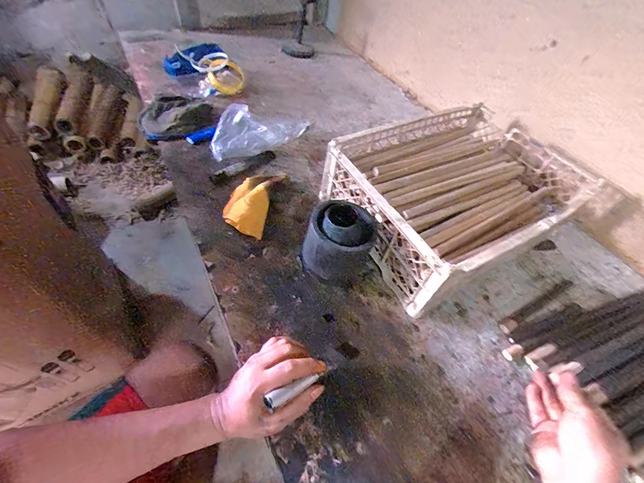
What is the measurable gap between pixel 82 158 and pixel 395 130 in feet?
4.32

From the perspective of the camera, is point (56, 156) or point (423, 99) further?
point (56, 156)

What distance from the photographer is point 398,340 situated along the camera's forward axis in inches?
18.81

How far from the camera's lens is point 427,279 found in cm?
45.7

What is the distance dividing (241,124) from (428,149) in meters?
0.40

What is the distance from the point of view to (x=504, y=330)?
50.7cm

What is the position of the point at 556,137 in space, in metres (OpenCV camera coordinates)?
(0.489, -0.218, 0.662)

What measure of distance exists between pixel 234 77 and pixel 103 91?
57.0 cm

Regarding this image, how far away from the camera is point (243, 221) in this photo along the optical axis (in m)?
0.54

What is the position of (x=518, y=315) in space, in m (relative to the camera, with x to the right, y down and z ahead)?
(0.328, 0.123, 0.531)

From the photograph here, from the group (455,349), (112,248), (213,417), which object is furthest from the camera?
(112,248)

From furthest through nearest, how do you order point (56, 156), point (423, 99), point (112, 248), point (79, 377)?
1. point (56, 156)
2. point (112, 248)
3. point (423, 99)
4. point (79, 377)

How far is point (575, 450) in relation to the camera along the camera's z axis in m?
0.31

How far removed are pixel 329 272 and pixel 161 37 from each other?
895 mm

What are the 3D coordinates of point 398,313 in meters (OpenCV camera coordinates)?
(0.122, 0.115, 0.507)

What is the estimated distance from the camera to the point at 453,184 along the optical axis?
0.57m

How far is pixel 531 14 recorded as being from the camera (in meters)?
0.64

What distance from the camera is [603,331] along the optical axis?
1.653ft

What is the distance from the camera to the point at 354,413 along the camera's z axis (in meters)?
0.41

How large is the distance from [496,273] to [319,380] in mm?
403

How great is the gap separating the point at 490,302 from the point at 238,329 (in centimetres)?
41.8

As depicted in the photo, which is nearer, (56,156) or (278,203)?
(278,203)

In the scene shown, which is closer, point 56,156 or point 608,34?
point 608,34
